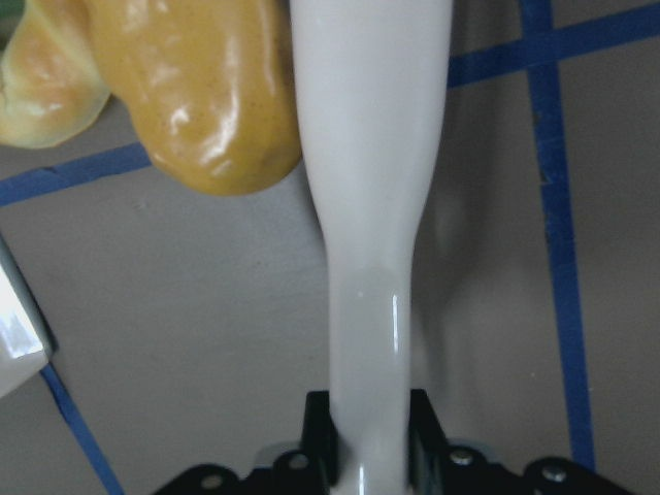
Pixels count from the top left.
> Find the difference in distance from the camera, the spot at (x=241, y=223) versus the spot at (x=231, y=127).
57 mm more distance.
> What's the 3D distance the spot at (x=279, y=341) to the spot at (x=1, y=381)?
Around 144 mm.
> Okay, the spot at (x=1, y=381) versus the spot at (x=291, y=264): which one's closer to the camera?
It looks like the spot at (x=291, y=264) is nearer.
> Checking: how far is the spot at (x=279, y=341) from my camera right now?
The depth is 209 mm.
